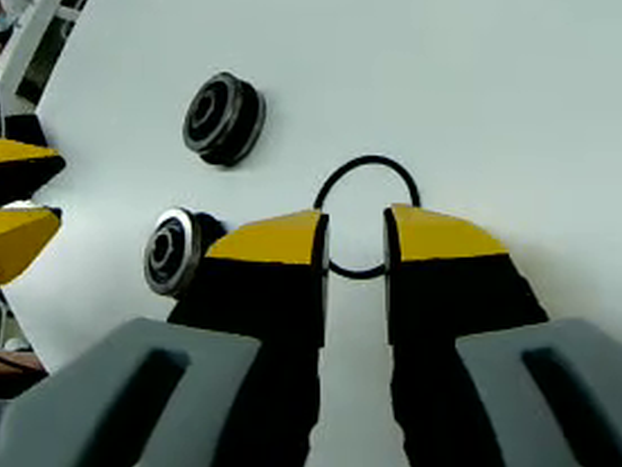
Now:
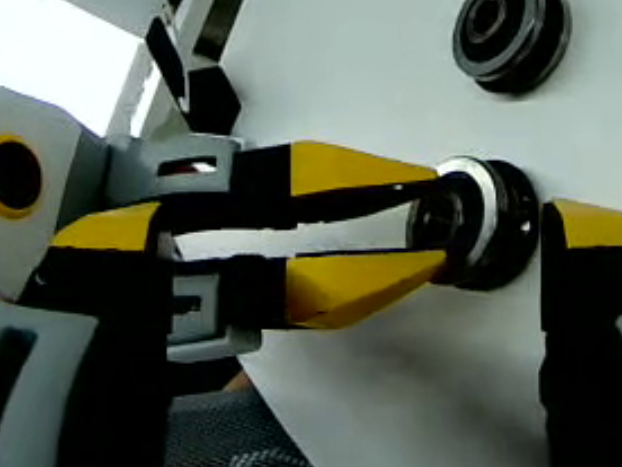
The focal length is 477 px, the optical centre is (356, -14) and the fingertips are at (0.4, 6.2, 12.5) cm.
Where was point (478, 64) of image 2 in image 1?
[194, 142]
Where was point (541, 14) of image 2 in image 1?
[237, 111]
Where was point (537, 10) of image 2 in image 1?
[234, 107]
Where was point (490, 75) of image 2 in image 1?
[201, 151]
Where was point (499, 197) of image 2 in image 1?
[195, 241]
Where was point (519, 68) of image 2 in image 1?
[220, 148]
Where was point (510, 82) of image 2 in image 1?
[216, 157]
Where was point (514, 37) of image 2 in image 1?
[217, 125]
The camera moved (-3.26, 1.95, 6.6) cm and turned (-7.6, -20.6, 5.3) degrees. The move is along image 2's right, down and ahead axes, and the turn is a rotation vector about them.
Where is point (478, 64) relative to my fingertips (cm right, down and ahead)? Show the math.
Same point in image 1: (194, 142)
Lens distortion: too large to triangulate
Depth by eye ≈ 15.3 cm
Right of the camera ≈ 4.1 cm
Down from the camera ≈ 2.6 cm
From the fingertips = (right, down, depth) - fingertips = (4.1, 2.6, 15.3) - (0.4, 6.2, 12.5) = (3.7, -3.6, 2.8) cm
Between the fingers? no
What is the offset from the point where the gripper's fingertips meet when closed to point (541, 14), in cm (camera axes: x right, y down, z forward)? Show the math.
Same point in image 1: (237, 111)
Lens distortion: too large to triangulate
Depth by eye ≈ 14.1 cm
Right of the camera ≈ 5.8 cm
Down from the camera ≈ 0.9 cm
From the fingertips = (right, down, depth) - fingertips = (5.8, 0.9, 14.1) - (0.4, 6.2, 12.5) = (5.4, -5.3, 1.6) cm
Between the fingers? no
